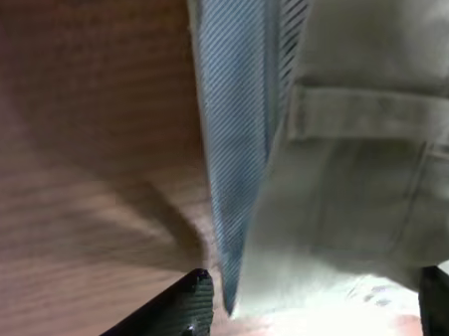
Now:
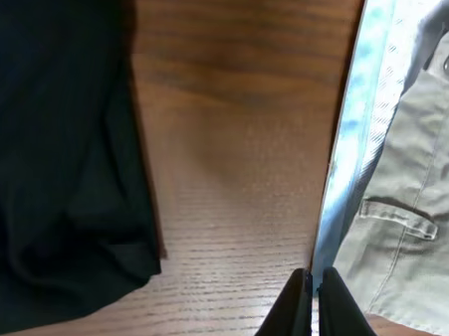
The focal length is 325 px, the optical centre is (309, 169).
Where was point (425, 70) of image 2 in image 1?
out of view
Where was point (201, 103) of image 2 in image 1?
out of view
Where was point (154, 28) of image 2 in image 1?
out of view
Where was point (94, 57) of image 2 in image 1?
out of view
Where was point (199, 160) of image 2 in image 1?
out of view
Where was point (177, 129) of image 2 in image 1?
out of view
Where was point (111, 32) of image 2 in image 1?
out of view
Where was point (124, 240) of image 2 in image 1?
out of view
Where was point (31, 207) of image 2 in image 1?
out of view
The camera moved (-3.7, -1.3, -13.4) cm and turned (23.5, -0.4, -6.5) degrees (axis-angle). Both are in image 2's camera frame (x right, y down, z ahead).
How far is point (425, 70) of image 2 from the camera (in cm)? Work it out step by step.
In image 1: out of view, so can't triangulate
Estimated depth ≈ 20.3 cm
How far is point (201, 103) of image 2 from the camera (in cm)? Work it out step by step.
In image 1: out of view, so can't triangulate
Estimated depth ≈ 19.6 cm
